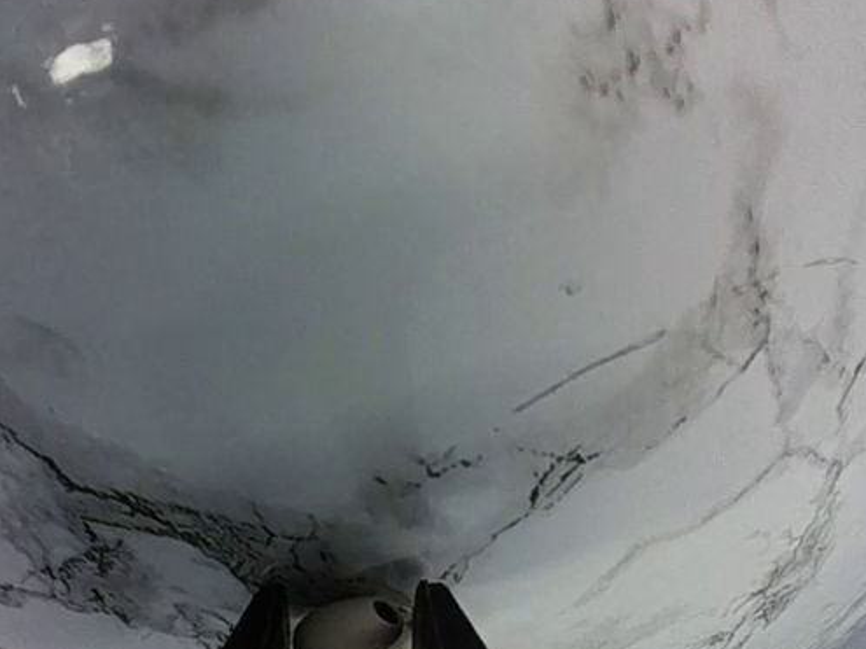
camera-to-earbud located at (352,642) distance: 8.4 cm
